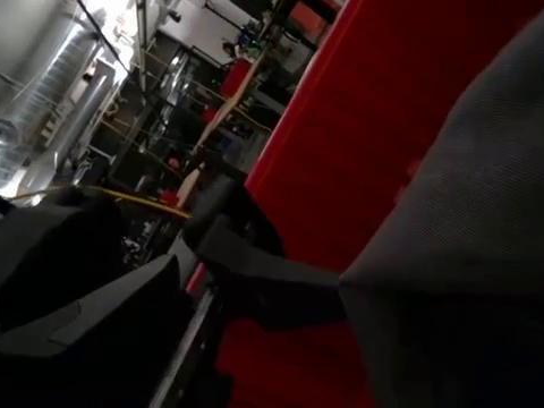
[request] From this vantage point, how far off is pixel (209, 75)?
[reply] about 5.043 m
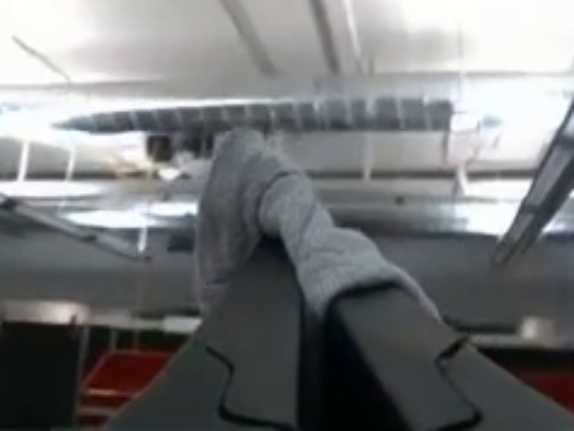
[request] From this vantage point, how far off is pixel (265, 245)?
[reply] about 0.106 m
